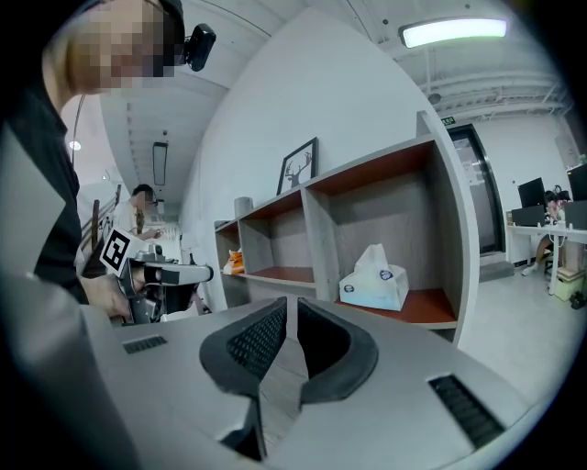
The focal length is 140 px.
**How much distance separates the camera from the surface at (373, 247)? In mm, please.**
Estimated at 255 millimetres.

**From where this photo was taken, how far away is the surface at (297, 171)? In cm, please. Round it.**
That's 40 centimetres.

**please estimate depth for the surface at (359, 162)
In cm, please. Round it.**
Estimated at 20 centimetres.

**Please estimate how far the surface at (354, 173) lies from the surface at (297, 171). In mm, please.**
That's roughly 209 millimetres.

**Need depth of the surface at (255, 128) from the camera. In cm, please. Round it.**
It's 63 centimetres away.

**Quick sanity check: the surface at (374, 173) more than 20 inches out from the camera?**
no

